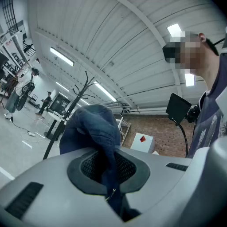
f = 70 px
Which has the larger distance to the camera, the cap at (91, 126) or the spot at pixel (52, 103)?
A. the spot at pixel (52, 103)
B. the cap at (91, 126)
A.

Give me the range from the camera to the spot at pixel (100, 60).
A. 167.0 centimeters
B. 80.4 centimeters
A.

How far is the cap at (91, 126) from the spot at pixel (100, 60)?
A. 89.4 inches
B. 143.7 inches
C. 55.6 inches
A.

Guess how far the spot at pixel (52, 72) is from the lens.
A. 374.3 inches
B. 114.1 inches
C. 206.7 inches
B.

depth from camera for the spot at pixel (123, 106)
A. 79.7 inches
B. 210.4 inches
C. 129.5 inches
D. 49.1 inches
C.

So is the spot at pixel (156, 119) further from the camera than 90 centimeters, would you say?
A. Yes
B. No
A.

